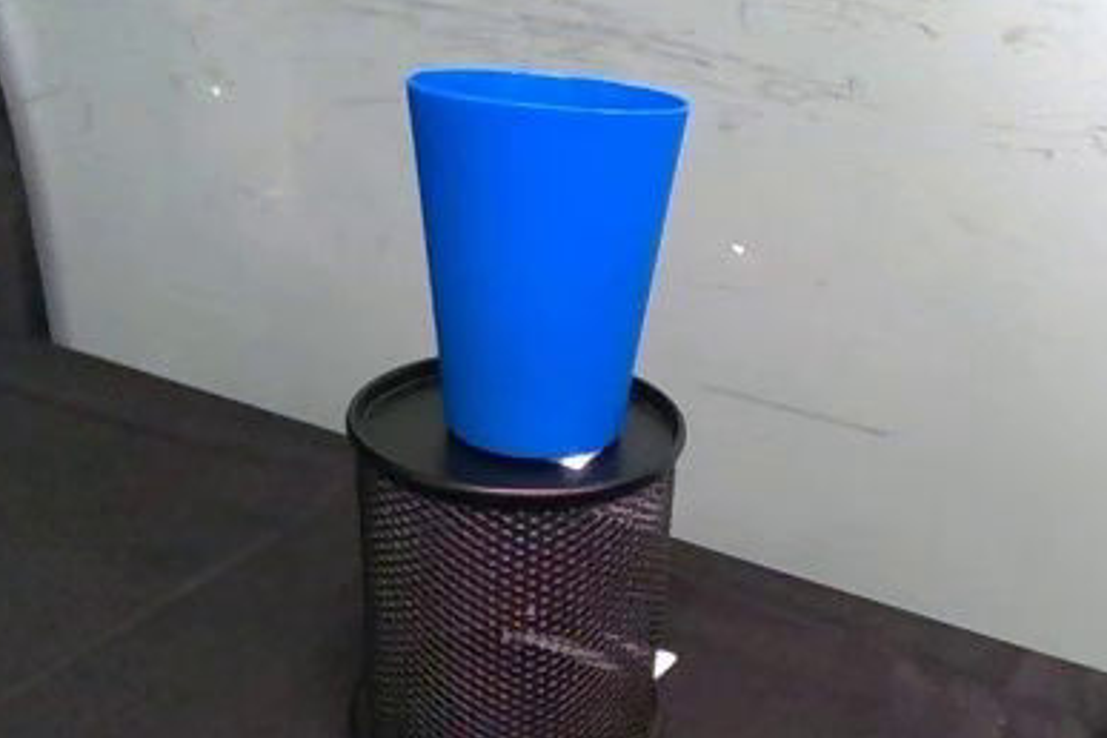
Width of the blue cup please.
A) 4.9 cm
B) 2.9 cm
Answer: A) 4.9 cm
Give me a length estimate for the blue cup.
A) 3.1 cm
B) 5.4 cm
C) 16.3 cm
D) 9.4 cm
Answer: D) 9.4 cm
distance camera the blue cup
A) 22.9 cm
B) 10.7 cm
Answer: A) 22.9 cm
